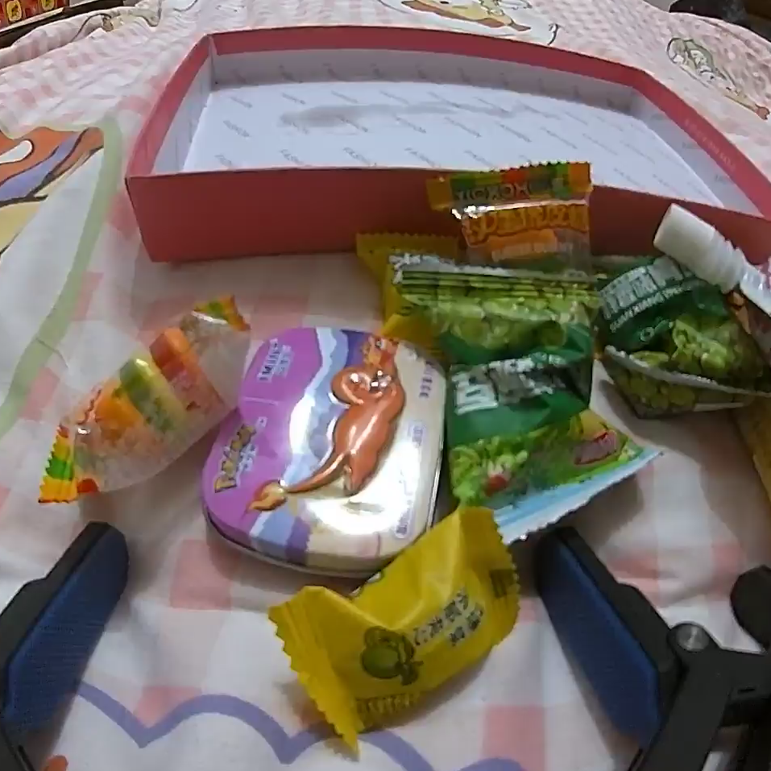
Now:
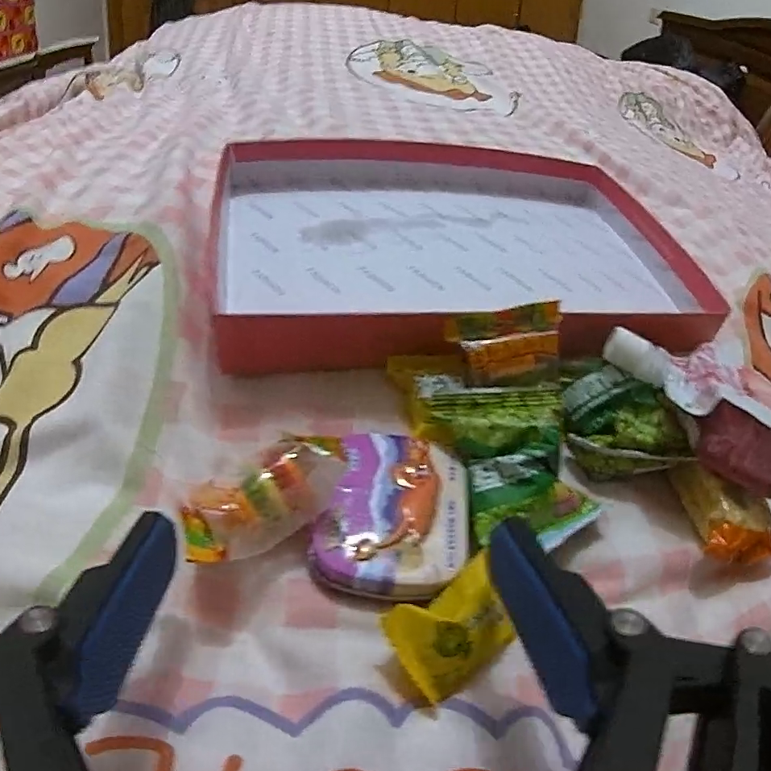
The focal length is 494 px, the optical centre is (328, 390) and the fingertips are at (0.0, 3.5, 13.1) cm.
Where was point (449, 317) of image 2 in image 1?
[438, 176]
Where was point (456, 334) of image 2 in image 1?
[447, 199]
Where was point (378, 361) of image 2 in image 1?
[346, 242]
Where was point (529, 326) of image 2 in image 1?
[548, 194]
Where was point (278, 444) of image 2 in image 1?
[175, 322]
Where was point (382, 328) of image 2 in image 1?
[349, 194]
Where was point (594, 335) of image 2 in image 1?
[640, 228]
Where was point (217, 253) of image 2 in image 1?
[166, 131]
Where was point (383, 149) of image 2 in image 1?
[388, 37]
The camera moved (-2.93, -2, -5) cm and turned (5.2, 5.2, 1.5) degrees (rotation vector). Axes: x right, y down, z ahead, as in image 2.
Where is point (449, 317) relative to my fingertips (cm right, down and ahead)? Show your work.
Match in image 1: (438, 176)
Lens distortion: too large to triangulate
Depth by eye: about 18.5 cm
Right of the camera: about 4.7 cm
Down from the camera: about -2.8 cm
Offset = (right, down, depth) - fingertips = (4.7, -2.8, 18.5) - (0.0, 3.5, 13.1) = (4.7, -6.3, 5.4) cm
Would the fingertips close on that exact spot? no
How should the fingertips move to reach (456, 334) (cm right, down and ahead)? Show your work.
Match in image 1: (447, 199)
Lens distortion: too large to triangulate
Depth by eye: about 18.6 cm
Right of the camera = (x - centre x) * depth / focal length = (456 - 328) * 18.6 / 494 = 4.8 cm
Down from the camera = (y - centre y) * depth / focal length = (334 - 390) * 18.6 / 494 = -2.1 cm
Offset = (right, down, depth) - fingertips = (4.8, -2.1, 18.6) - (0.0, 3.5, 13.1) = (4.8, -5.6, 5.5) cm
Would the fingertips close on that exact spot? no
